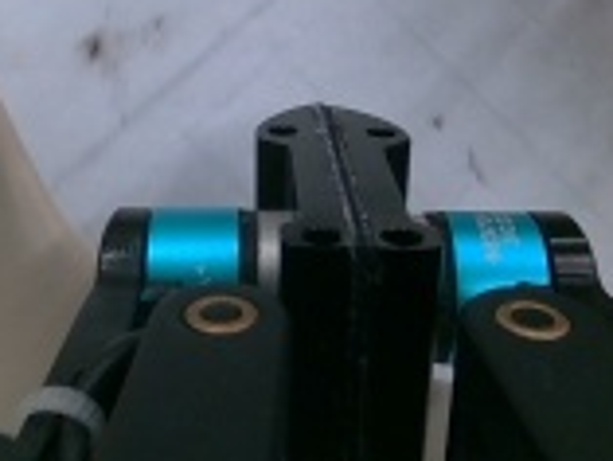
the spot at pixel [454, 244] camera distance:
8.3 cm.
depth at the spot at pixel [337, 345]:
7.8 cm.
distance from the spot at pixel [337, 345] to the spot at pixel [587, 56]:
8.9 cm.
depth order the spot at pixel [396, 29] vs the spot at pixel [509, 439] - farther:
The spot at pixel [396, 29].
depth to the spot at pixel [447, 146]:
13.2 cm.
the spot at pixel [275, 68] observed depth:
12.6 cm.
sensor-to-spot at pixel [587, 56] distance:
14.4 cm.
